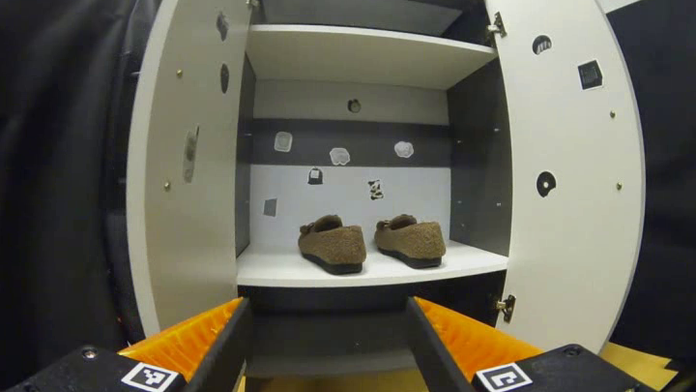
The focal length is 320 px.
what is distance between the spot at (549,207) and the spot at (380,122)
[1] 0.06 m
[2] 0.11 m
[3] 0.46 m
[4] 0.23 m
3

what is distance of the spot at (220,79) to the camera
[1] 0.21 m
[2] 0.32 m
2

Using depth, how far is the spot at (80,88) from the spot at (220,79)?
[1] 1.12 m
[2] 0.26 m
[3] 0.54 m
3

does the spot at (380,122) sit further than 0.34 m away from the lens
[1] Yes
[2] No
1

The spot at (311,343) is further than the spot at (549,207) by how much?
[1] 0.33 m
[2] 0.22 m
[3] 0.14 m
3

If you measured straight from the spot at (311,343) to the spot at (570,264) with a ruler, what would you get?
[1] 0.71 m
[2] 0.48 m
2

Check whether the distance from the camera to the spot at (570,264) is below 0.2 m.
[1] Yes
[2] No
2

